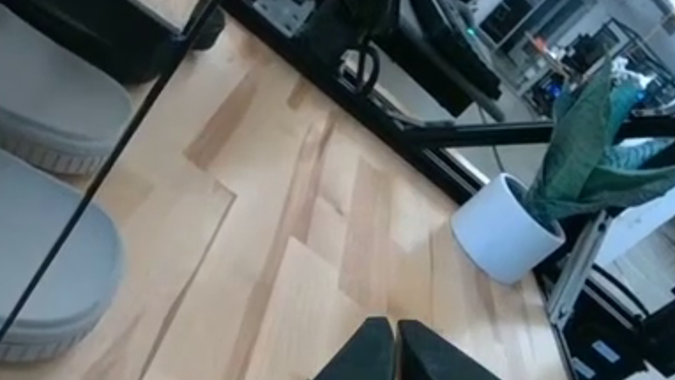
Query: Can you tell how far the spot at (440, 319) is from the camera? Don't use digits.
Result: Four hundred forty-one millimetres
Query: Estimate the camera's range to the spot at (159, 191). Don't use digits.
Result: Three hundred twenty-three millimetres
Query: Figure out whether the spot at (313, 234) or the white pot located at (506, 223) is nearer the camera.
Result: The spot at (313, 234)
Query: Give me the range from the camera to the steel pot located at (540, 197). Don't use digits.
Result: No steel pot in view
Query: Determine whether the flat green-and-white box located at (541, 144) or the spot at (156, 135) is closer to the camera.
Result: No flat green-and-white box visible
